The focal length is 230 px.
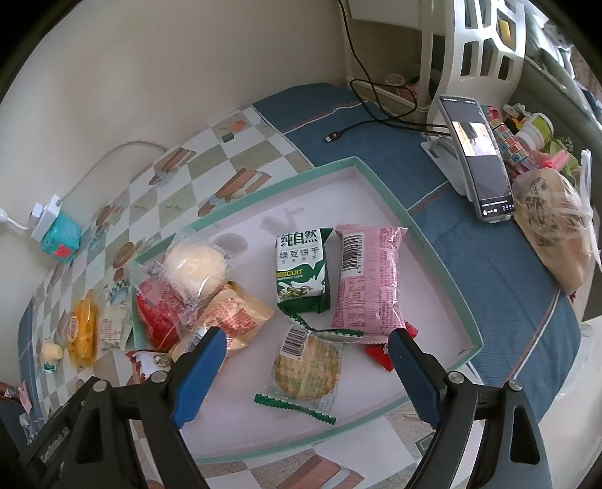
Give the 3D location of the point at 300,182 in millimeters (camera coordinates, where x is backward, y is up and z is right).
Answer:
(-239, 89, -5)

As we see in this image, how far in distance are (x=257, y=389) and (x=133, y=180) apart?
444mm

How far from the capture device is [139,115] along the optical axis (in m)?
0.28

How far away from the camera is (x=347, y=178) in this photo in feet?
0.83

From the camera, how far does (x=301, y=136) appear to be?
1.001ft

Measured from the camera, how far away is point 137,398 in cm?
5.2

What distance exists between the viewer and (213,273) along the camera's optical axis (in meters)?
0.19

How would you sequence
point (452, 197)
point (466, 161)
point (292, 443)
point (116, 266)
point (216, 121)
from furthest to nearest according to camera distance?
point (216, 121) → point (116, 266) → point (452, 197) → point (466, 161) → point (292, 443)

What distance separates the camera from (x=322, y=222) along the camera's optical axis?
23.5 centimetres

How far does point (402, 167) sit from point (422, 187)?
0.131 ft

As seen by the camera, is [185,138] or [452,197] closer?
[452,197]

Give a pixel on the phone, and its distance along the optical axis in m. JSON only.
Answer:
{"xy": [478, 158], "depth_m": 0.189}

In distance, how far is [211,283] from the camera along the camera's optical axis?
0.18 metres

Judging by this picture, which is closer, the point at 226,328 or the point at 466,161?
the point at 226,328

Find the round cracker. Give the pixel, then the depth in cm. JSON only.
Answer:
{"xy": [307, 367], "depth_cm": 15.7}

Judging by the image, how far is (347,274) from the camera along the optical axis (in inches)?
6.81

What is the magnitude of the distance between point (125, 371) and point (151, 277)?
15.9cm

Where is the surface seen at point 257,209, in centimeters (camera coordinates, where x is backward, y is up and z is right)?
(-24.6, 6.1, -5.2)

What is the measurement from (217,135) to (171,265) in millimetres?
301

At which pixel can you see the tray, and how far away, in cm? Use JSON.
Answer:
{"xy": [444, 271], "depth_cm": 16.7}
